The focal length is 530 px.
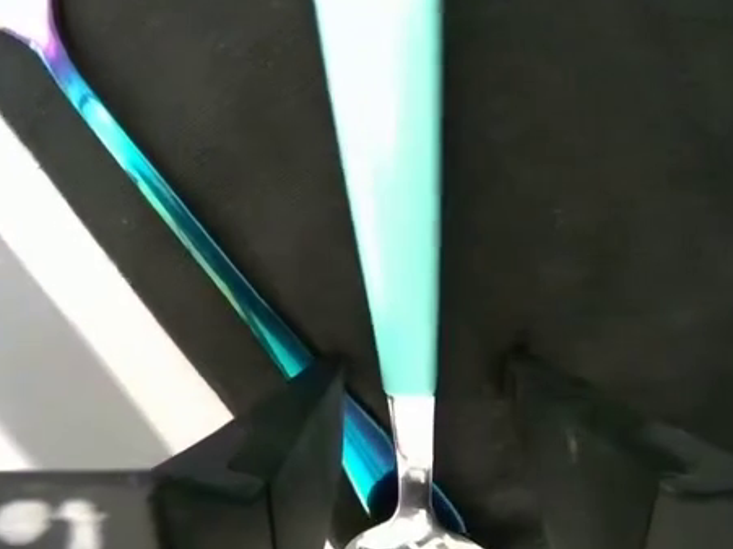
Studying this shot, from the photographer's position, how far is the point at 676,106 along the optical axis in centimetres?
8.2

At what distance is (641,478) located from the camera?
6.0 centimetres

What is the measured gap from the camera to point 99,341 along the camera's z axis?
0.118 meters

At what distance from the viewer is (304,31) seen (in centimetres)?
8.7

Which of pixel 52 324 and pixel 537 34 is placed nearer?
pixel 537 34

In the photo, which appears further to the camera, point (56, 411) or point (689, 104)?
point (56, 411)

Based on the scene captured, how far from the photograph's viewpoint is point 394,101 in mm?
74

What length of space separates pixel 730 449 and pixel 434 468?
5.8cm

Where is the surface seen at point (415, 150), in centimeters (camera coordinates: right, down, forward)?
(0.7, -1.8, 7.7)

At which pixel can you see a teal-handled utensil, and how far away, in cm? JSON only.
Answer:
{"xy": [381, 182], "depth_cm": 7.9}

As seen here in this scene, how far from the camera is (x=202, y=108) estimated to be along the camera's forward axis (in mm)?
92

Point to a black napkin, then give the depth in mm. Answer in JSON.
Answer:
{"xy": [641, 200], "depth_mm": 87}

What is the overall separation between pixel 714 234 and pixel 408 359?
56 mm

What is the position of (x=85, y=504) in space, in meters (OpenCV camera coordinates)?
(-0.019, 0.015, 0.035)

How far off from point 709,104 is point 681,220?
1.9 cm

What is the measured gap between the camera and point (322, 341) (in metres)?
0.106

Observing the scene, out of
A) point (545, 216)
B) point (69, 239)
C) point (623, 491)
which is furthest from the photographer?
point (69, 239)

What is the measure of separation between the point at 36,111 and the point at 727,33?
0.389 ft

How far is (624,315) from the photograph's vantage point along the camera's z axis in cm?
9.3
